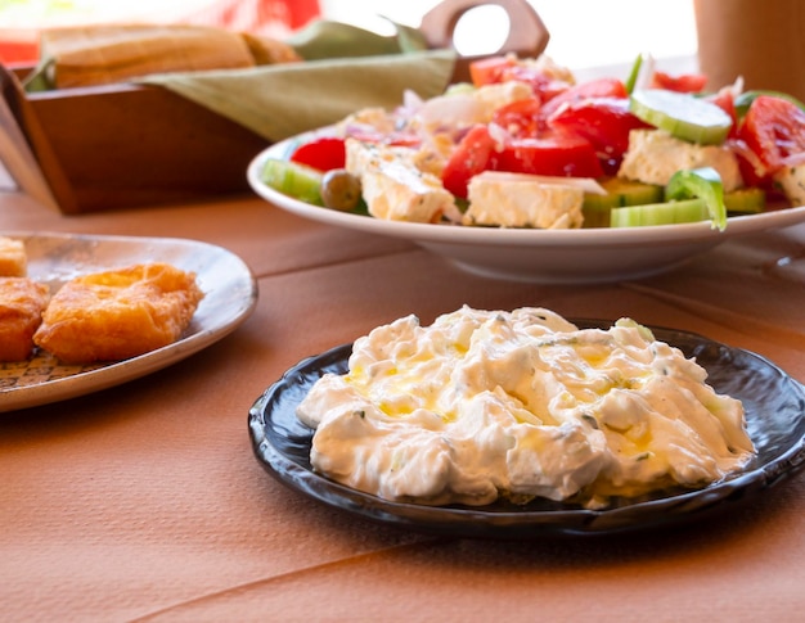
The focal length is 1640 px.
Can you tell how far the green napkin is from the camera?
A) 87.6cm
B) 170.9cm
A
What's the depth to the black plate near 551,517?
A) 82.3cm
B) 42.4cm
B
Quick one: depth of the tomato slice near 549,156?
A) 14.6cm
B) 38.6cm
C) 62.8cm
D) 23.7cm
C
Could you tell me how far apart the black plate near 551,517 and the green napkin near 310,89 really are?
A) 107.7cm
B) 72.7cm
C) 33.2cm
D) 49.1cm
D
